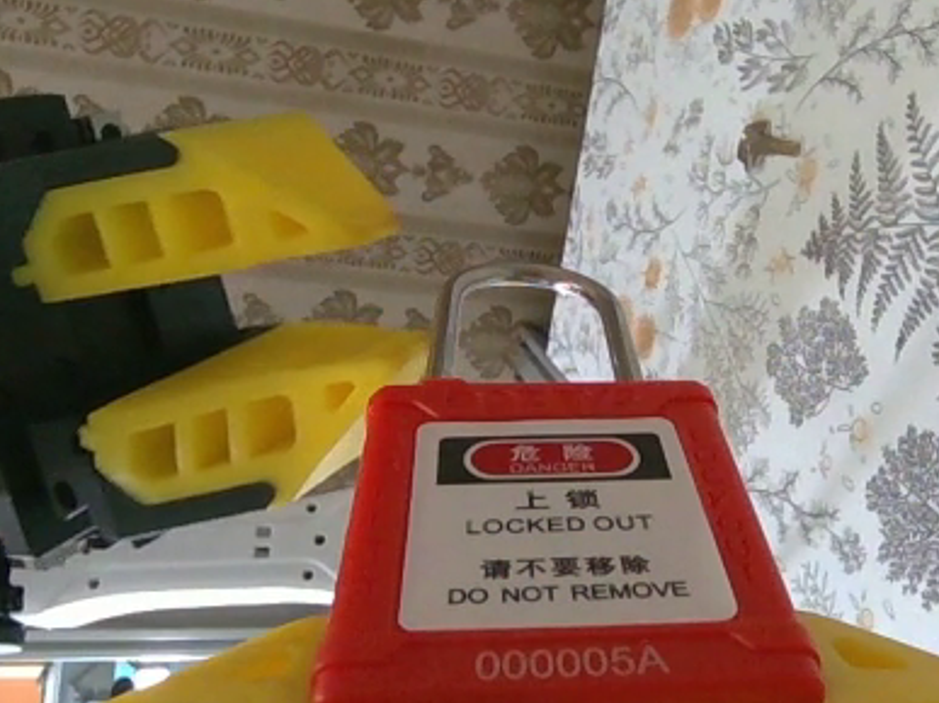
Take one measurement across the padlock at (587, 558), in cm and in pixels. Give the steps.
Physical size ≈ 3.6 cm
Edge pixels: (341, 569), (767, 550)
Size in the image = √((767 − 341)² + (569 − 550)²) = 426 px
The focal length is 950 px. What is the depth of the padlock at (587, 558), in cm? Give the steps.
Distance from the camera = focal length × physical size / size in the image = 950 × 3.6 / 426 = 8.0 cm
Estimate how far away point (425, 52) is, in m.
0.76
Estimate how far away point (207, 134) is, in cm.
16.4
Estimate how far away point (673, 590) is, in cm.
7.7
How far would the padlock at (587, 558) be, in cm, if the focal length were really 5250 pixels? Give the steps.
Distance from the camera = focal length × physical size / size in the image = 5250 × 3.6 / 426 = 44.4 cm
